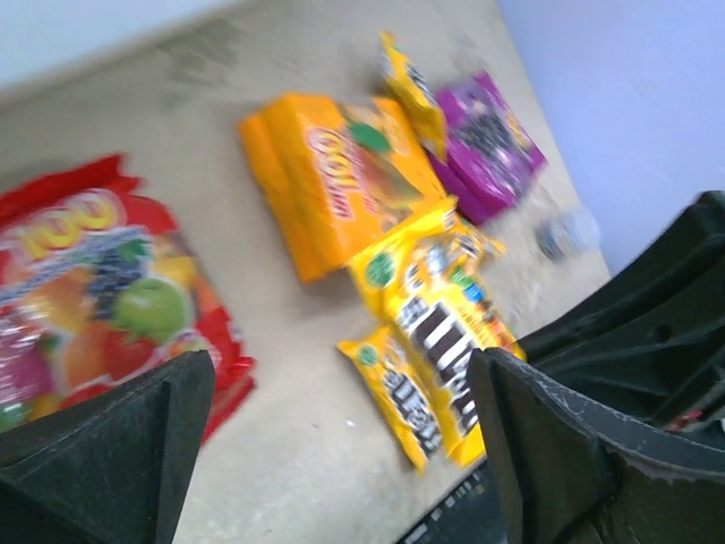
Operator: To line up with the small yellow packet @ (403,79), should the gripper sidestep left or right?
Robot: right
Operator: is the orange-yellow bag @ (347,180) too far away for the fingertips if they can only reach 10 cm?
Robot: yep
